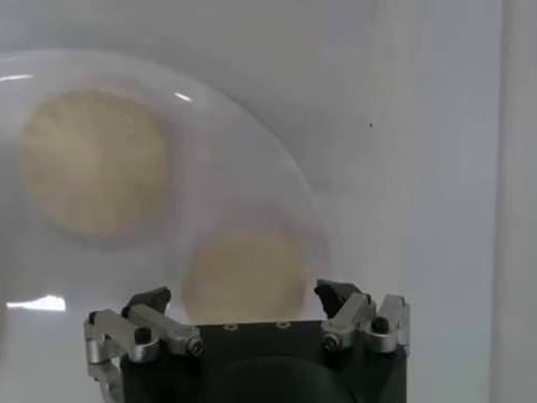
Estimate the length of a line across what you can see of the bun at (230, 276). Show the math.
True span ≈ 8.5 cm
Endpoints: (185, 278), (307, 273)
Span in the image = √((307 - 185)² + (278 - 273)²) = 122 px
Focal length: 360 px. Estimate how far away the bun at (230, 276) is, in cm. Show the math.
Depth = focal length · true span / span in the image = 360 · 8.5 / 122 = 25.1 cm
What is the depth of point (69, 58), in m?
0.199
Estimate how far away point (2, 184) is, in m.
0.188
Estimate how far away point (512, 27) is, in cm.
32.0
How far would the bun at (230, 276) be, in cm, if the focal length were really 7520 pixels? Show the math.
Depth = focal length · true span / span in the image = 7520 · 8.5 / 122 = 523.9 cm
